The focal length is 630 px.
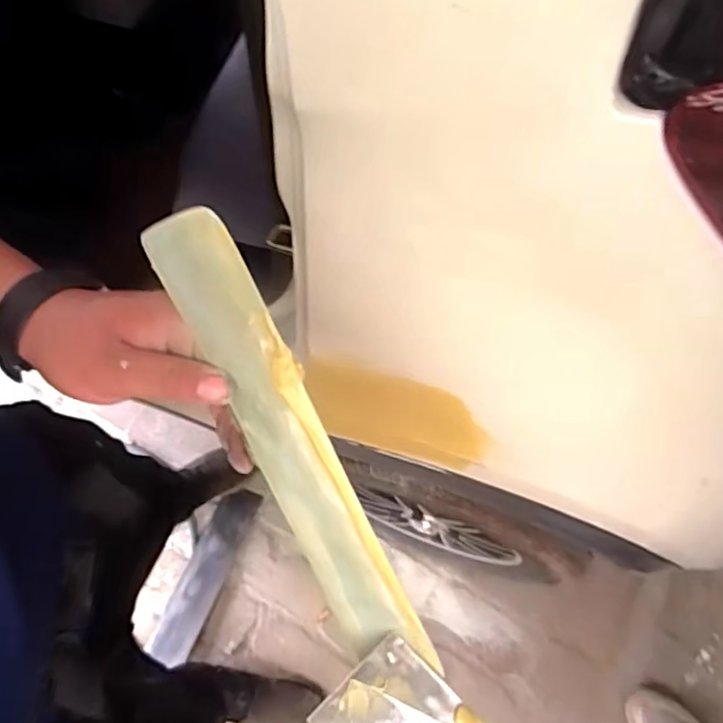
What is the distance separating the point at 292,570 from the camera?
4.501 feet

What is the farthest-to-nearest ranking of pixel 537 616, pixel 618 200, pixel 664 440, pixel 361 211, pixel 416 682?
pixel 537 616
pixel 664 440
pixel 361 211
pixel 618 200
pixel 416 682

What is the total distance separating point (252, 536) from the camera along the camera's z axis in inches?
55.51

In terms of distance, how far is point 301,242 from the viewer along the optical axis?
533 millimetres

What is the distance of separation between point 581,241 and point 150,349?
1.021 ft

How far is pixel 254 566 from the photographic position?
1.38 m

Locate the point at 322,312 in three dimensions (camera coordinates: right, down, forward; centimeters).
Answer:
(-3.5, -4.4, 56.4)

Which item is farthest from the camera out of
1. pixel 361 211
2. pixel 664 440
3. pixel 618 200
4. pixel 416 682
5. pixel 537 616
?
pixel 537 616

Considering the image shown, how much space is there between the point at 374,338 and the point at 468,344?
0.09m

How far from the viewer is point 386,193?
0.47 meters

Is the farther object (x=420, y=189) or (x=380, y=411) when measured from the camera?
(x=380, y=411)

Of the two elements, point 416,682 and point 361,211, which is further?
point 361,211

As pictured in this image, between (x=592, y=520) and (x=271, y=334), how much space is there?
51.7cm

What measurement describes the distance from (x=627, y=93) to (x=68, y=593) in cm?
47.8

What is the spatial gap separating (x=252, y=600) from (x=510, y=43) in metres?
1.25

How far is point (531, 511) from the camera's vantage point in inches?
28.00

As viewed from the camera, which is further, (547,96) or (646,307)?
(646,307)

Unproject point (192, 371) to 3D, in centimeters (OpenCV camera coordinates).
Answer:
(-9.4, 0.6, 34.9)

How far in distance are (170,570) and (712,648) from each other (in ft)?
3.69

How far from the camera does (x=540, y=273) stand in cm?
48.6

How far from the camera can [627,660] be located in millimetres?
1250

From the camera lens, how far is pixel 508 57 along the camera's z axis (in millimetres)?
382

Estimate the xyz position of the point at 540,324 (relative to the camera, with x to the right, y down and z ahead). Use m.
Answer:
(0.148, -0.031, 0.518)
